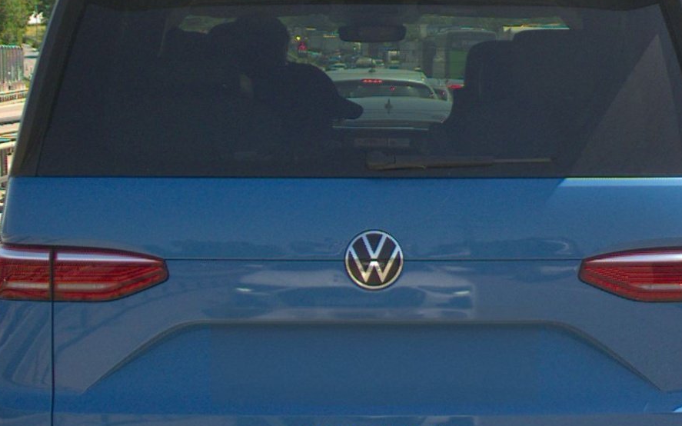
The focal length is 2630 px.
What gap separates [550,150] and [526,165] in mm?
248

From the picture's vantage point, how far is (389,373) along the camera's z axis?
5.92 m

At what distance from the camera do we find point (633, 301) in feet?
19.1

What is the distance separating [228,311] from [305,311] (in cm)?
17

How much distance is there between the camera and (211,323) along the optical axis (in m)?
5.84

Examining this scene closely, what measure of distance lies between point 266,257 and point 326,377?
33 centimetres

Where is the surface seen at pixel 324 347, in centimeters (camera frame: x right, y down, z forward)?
(-4, 30, 589)

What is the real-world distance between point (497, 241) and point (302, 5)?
696mm

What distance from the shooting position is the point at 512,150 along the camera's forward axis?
610 centimetres

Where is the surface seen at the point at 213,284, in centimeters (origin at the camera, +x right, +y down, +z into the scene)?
(-28, 16, 585)

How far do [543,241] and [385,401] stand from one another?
1.63 feet

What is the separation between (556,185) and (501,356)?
396mm

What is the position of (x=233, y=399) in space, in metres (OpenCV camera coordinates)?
(-0.24, 0.41, 5.89)

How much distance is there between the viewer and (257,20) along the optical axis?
5.94 m

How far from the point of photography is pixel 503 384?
582cm

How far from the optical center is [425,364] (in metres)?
5.90

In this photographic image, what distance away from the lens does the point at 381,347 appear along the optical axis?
5.90 m

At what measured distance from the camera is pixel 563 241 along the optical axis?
5815 mm
